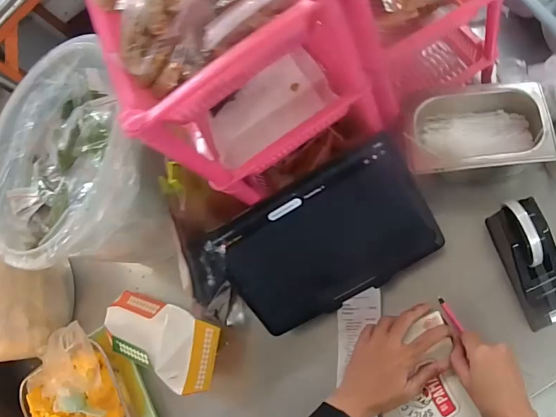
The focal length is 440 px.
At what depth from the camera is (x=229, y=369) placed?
24.01 inches

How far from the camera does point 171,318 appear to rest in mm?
607

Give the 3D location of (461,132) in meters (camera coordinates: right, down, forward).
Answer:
(0.222, -0.096, 0.493)

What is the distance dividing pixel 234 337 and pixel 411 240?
29.5 cm

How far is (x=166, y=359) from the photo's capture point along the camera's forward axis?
59.8cm

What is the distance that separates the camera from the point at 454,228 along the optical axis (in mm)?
542

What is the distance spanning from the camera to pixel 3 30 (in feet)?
4.075

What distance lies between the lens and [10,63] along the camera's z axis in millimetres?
1341

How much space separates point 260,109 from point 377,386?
0.341 meters

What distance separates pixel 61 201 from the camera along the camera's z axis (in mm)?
526

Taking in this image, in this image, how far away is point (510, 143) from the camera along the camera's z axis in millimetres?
464

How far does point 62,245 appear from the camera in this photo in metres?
0.445

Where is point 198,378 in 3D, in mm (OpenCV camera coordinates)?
(-108, 220, 533)

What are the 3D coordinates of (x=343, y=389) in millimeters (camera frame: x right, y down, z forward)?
(70, 199, 445)

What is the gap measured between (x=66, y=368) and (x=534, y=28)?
926 millimetres
